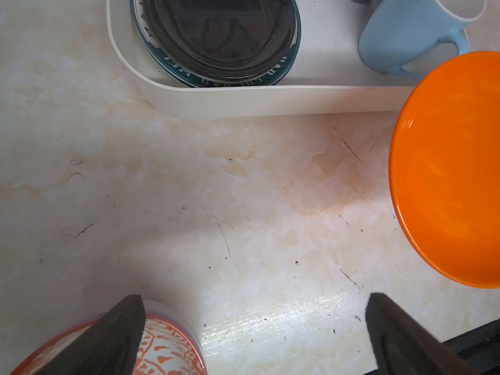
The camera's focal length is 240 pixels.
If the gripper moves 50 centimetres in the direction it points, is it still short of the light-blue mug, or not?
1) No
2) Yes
1
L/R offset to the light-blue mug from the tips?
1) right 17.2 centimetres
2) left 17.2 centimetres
1
